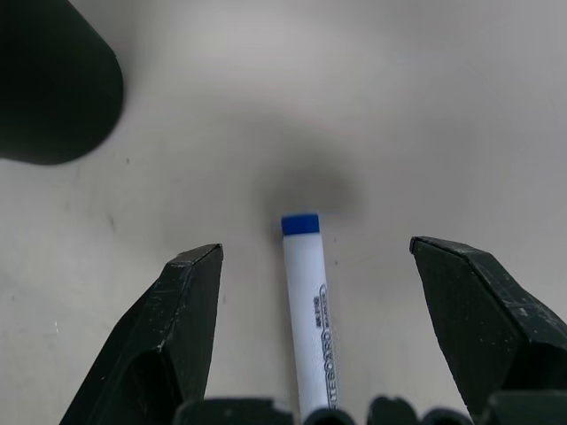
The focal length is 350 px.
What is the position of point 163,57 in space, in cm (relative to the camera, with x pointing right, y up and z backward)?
(-4.8, 6.3, -13.9)

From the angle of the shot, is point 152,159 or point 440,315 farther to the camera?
point 152,159

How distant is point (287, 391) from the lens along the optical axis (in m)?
0.125

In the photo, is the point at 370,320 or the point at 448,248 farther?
the point at 370,320

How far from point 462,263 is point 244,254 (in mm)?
75

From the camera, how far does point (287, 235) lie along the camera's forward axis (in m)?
0.118

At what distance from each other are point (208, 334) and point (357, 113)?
95 millimetres

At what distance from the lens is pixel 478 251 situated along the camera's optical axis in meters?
0.080

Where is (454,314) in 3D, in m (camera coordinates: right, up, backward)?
(0.039, -0.023, -0.080)

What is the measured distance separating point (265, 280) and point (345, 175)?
48mm

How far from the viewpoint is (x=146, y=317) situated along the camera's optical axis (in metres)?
0.065

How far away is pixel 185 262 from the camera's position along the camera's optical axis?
0.080 m

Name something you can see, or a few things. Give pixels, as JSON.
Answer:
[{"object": "black cup", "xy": [50, 80]}]

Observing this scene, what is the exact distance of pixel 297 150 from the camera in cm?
13.2

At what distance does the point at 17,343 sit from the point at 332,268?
0.123 metres

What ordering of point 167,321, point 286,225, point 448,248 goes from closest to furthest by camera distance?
point 167,321
point 448,248
point 286,225

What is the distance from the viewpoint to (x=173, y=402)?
0.063 m

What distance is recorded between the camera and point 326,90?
0.134 meters
